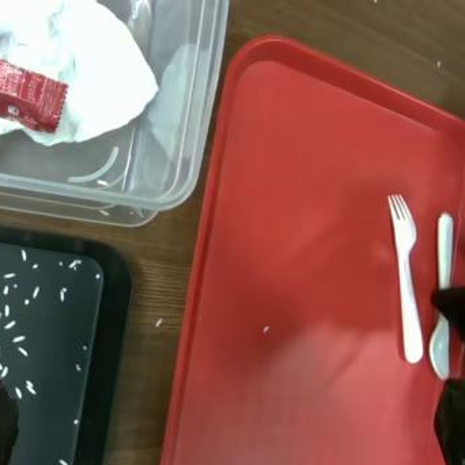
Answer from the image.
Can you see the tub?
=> yes
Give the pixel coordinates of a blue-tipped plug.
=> I can't answer that: there isn't a blue-tipped plug in the photo.
